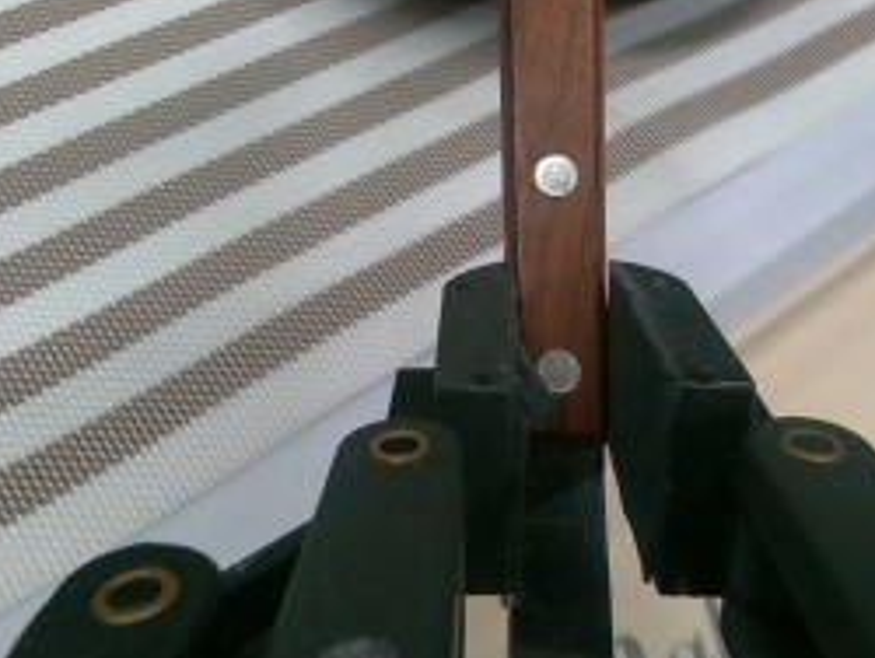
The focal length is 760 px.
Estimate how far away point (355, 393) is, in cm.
16.9
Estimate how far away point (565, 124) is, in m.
0.099
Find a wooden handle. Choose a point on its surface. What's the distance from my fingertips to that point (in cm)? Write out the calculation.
Where the fingertips would meet: pixel (552, 362), depth ≈ 11.2 cm
Wooden handle: pixel (561, 61), depth ≈ 9.9 cm
Forward = object depth − fingertip depth = 9.9 − 11.2 = -1.3 cm
Right of the fingertips ≈ 0.0 cm
Down from the fingertips ≈ -4.0 cm
Distance = √(forward² + right² + down²) = √((-1.3)² + 0.0² + (-4.0)²) = 4.2 cm
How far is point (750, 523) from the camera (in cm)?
7.4
